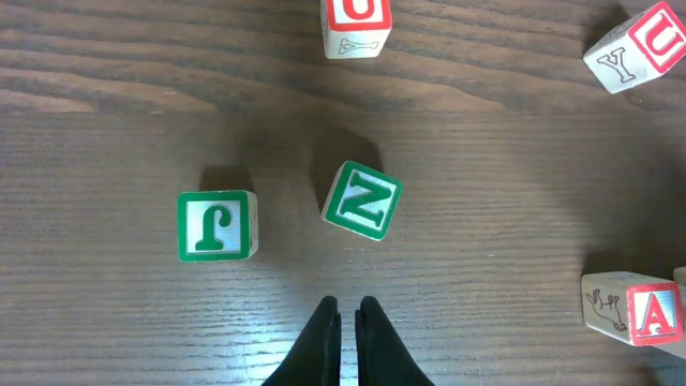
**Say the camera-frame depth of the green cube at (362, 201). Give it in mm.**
Its depth is about 157 mm.

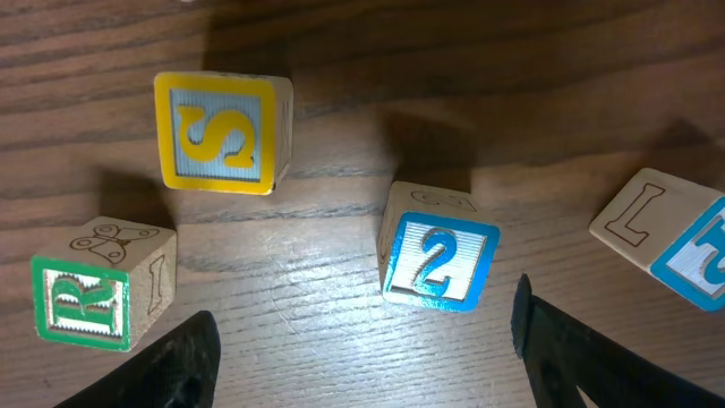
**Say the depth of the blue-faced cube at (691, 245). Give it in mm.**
Its depth is about 106 mm.

